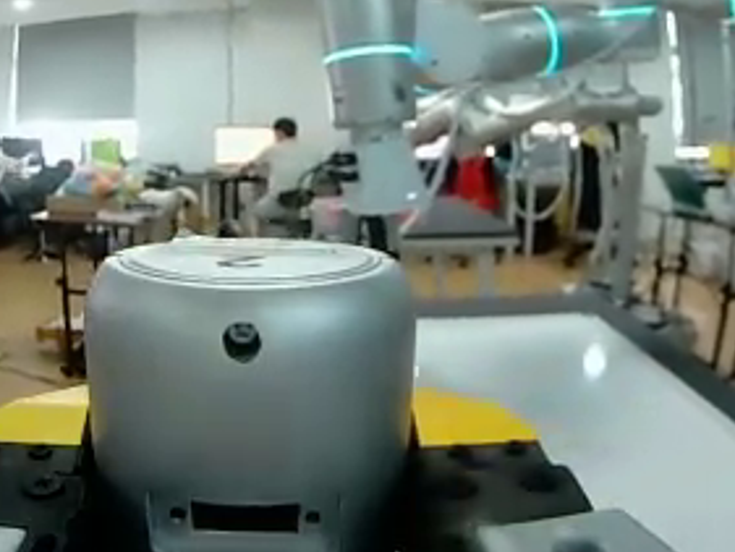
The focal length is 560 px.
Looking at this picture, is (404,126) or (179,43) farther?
(179,43)

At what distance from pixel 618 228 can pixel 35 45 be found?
5.281 m

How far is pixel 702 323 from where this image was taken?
2.777m

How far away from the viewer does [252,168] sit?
185.72 inches

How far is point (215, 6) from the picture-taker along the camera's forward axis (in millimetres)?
4505

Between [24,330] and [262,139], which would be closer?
[24,330]

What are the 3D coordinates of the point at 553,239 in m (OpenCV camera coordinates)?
(1.671, -0.265, 4.789)

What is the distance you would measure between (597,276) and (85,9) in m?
4.836

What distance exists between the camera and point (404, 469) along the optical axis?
3.53 inches

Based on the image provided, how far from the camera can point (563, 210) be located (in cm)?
448.9

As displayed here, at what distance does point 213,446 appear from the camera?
7.1 cm

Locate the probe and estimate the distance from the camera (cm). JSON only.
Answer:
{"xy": [249, 480], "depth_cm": 7.3}

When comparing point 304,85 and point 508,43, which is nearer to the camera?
point 508,43

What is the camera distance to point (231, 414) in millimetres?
71

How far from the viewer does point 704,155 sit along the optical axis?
169.72 inches

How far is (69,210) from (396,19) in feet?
6.335

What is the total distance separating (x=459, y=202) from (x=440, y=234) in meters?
0.769

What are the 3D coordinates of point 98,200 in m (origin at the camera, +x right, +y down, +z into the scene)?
(-1.121, -0.290, 2.108)
